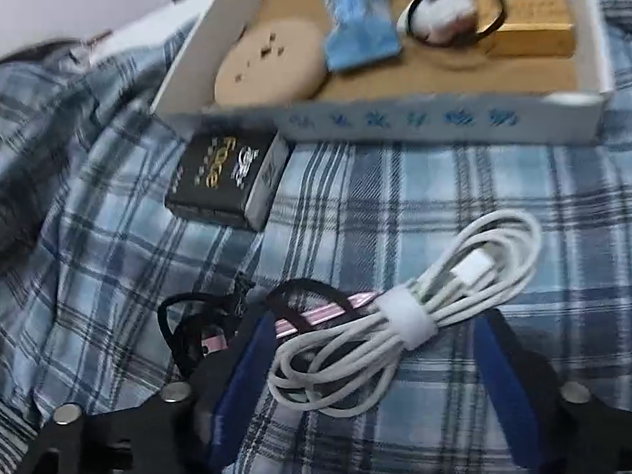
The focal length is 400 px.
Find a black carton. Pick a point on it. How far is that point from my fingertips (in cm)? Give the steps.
Where the fingertips would meet: at (373, 321), depth ≈ 12.9 cm
Black carton: at (224, 182), depth ≈ 19.2 cm
Ahead = object depth - fingertip depth = 19.2 - 12.9 = 6.3 cm
Right of the fingertips ≈ -7.5 cm
Down from the fingertips ≈ -5.2 cm
Straight-line distance = √(ahead² + right² + down²) = √(6.3² + (-7.5)² + (-5.2)²) = 11.1 cm
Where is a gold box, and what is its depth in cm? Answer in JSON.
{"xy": [530, 8], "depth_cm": 18.0}
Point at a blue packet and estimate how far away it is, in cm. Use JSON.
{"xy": [356, 24], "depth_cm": 19.8}
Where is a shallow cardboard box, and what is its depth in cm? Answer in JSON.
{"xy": [437, 121], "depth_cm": 17.0}
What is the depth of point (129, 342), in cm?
18.5
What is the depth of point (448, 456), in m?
0.129
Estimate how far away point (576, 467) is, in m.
0.052
